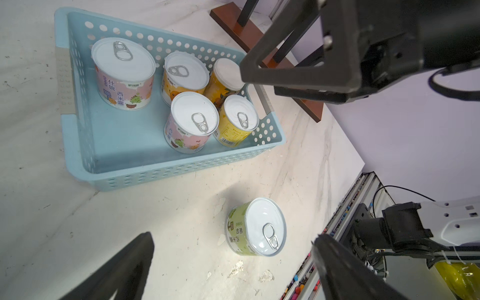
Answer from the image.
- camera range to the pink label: 0.238 meters
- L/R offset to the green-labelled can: Right: 0.029 meters
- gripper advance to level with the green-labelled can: 0.101 meters
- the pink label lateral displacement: Left: 0.157 meters
